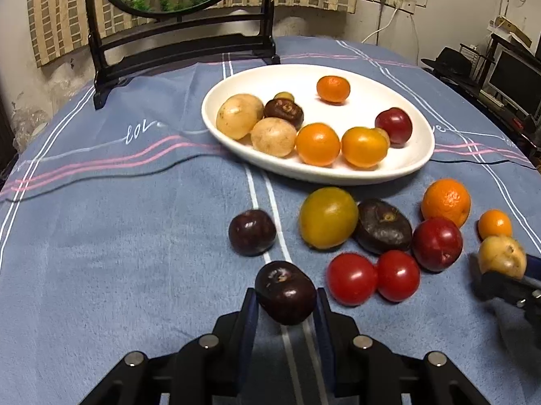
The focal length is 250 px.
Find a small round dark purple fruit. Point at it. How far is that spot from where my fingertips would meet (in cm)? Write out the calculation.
Where the fingertips would meet: pixel (283, 296), depth ≈ 13.1 cm
Small round dark purple fruit: pixel (251, 230), depth ≈ 15.4 cm
Forward = object depth − fingertip depth = 15.4 − 13.1 = 2.3 cm
Right of the fingertips ≈ -2.0 cm
Down from the fingertips ≈ -3.5 cm
Total distance = √(forward² + right² + down²) = √(2.3² + (-2.0)² + (-3.5)²) = 4.6 cm
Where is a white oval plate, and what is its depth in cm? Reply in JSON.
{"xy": [369, 98], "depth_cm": 29.9}
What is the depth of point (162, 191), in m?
0.194
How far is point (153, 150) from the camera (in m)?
0.220
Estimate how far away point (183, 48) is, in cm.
35.7
